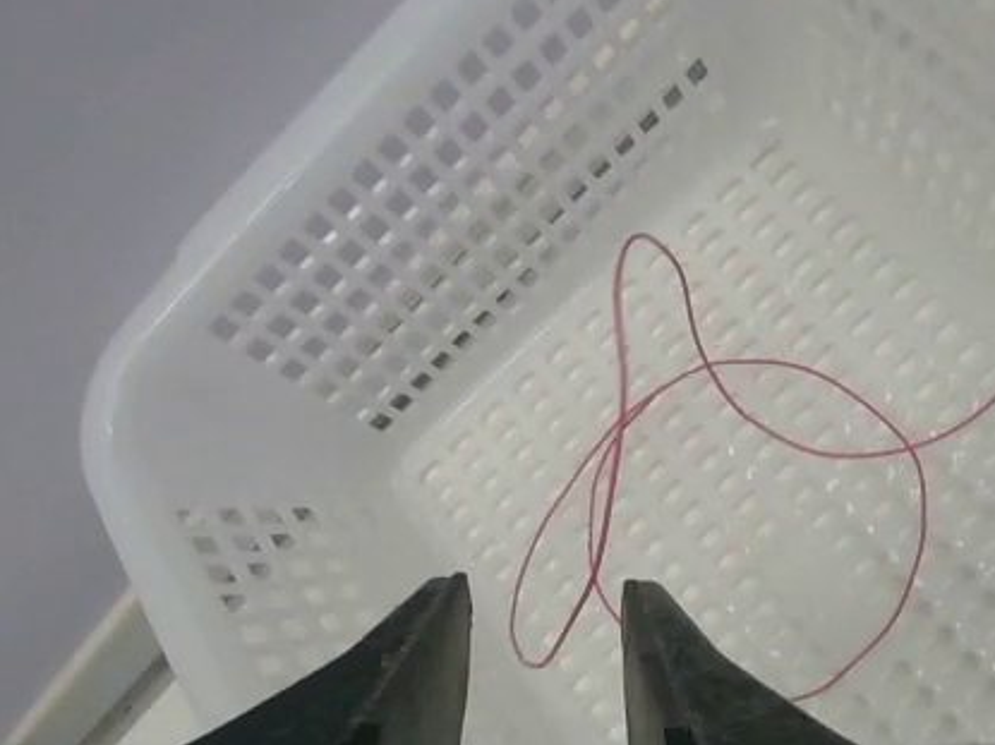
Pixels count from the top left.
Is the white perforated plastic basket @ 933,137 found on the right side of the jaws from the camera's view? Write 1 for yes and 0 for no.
1

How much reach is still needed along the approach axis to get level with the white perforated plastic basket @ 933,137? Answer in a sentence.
Along the gripper's pointing direction, the white perforated plastic basket @ 933,137 lies ahead of the fingertips by 15.0 centimetres.

